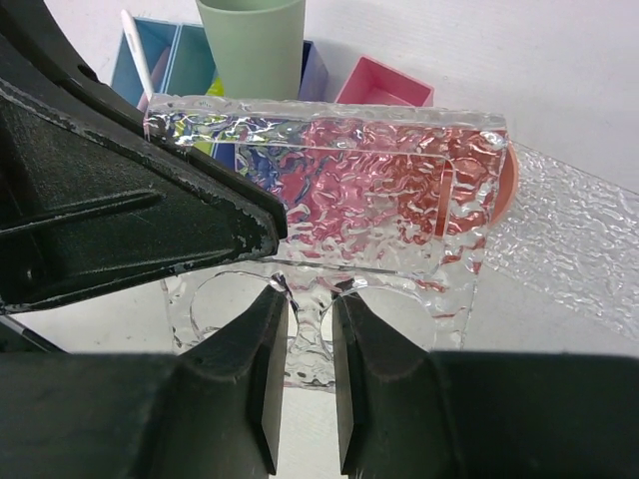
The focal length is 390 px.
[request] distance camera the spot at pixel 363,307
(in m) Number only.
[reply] 0.109
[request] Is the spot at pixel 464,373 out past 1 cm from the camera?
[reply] Yes.
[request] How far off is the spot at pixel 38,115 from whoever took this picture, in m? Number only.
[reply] 0.103
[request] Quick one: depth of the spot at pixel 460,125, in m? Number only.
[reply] 0.104
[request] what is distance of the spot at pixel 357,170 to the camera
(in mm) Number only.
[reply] 114
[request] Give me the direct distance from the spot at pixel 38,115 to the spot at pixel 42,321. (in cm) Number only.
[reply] 56.5
